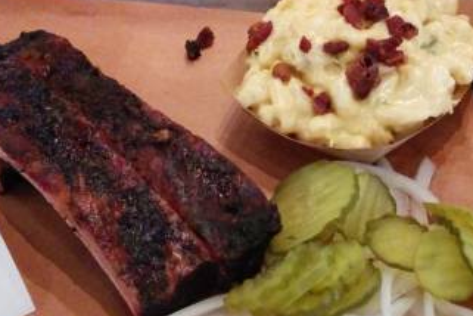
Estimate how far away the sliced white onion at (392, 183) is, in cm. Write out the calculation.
Edges: (354, 162), (436, 202)
True size ≈ 4.2 cm
Size in pixels = √((436 − 354)² + (202 − 162)²) = 91 px
Focal length ≈ 800 px
Distance = focal length × true size / size in pixels = 800 × 4.2 / 91 = 36.9 cm
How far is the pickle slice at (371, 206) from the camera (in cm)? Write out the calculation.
Edges: (376, 176), (353, 240)
True size ≈ 2.9 cm
Size in pixels = √((376 − 353)² + (240 − 176)²) = 68 px
Distance = focal length × true size / size in pixels = 800 × 2.9 / 68 = 34.1 cm
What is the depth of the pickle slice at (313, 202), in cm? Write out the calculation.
Edges: (355, 168), (270, 253)
True size ≈ 5.2 cm
Size in pixels = √((355 − 270)² + (253 − 168)²) = 120 px
Distance = focal length × true size / size in pixels = 800 × 5.2 / 120 = 34.7 cm
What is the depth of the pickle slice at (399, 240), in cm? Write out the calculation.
Edges: (366, 232), (419, 247)
True size ≈ 2.2 cm
Size in pixels = √((419 − 366)² + (247 − 232)²) = 55 px
Distance = focal length × true size / size in pixels = 800 × 2.2 / 55 = 32.0 cm
